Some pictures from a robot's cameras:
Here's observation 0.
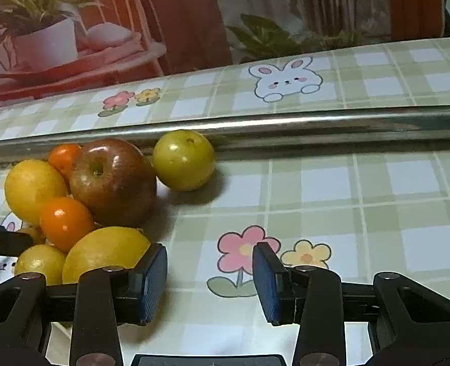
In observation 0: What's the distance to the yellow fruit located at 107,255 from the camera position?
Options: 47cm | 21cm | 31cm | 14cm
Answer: 21cm
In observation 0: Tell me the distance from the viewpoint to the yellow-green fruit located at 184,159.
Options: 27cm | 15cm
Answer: 27cm
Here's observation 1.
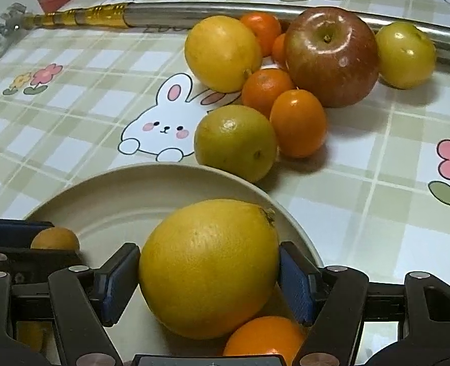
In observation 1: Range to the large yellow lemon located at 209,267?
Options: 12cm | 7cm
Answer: 12cm
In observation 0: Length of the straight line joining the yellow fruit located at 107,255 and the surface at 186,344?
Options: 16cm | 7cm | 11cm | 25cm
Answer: 7cm
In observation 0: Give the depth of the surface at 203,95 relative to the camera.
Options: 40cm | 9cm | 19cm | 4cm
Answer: 40cm
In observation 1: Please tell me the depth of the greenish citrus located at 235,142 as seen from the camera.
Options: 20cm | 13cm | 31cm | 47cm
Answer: 20cm
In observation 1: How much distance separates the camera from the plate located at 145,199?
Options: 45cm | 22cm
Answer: 22cm
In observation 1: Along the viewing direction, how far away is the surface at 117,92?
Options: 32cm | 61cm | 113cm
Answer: 32cm
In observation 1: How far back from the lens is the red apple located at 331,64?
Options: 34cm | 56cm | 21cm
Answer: 21cm
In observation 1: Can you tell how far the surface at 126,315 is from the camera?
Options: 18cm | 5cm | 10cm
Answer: 18cm
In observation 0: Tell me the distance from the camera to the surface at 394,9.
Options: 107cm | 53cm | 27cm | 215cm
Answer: 53cm
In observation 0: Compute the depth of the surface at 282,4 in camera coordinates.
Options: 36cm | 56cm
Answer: 56cm
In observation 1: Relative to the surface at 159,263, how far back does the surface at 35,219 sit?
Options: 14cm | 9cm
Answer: 9cm
